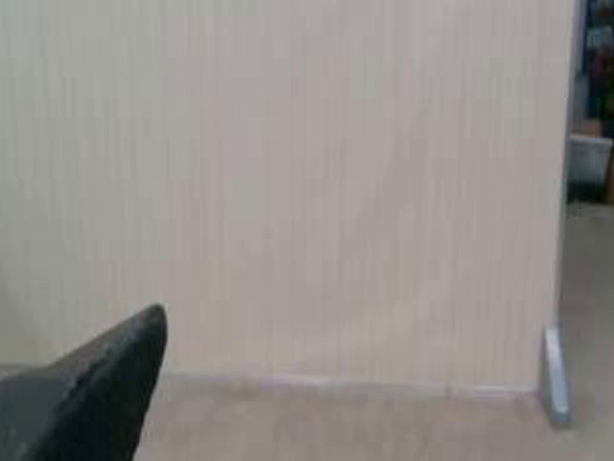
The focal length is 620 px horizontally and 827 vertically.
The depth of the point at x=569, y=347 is 142.1 centimetres.
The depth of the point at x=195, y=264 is 125.4 centimetres.
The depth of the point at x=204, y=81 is 119.9 centimetres.
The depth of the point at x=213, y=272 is 125.2 centimetres.
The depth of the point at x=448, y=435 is 103.0 centimetres.
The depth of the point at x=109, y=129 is 123.5 centimetres.
